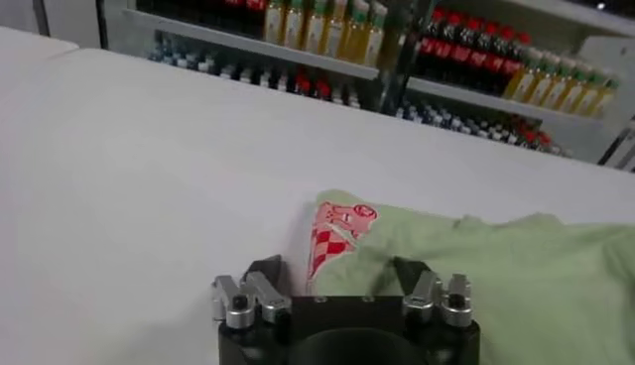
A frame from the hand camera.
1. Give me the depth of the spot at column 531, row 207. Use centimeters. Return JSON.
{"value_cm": 41.2}
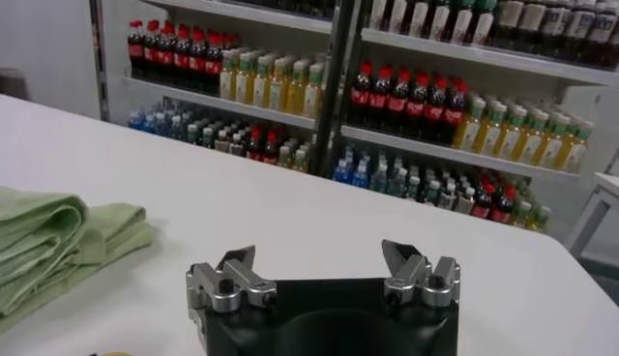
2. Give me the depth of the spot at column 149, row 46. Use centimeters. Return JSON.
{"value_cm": 133.3}
